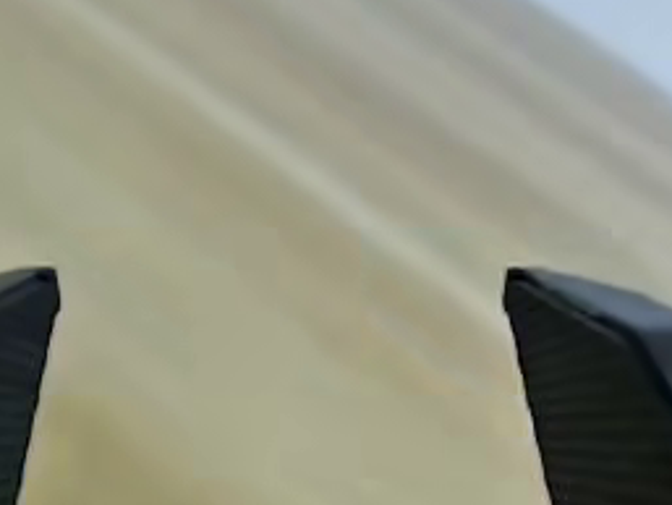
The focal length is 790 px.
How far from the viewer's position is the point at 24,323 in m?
0.086

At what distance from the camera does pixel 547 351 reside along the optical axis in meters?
0.093

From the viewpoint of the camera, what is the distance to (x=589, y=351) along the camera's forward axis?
82 mm

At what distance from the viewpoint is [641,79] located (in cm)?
52.5

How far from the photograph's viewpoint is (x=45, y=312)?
9.3cm

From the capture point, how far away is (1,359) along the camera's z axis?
79mm
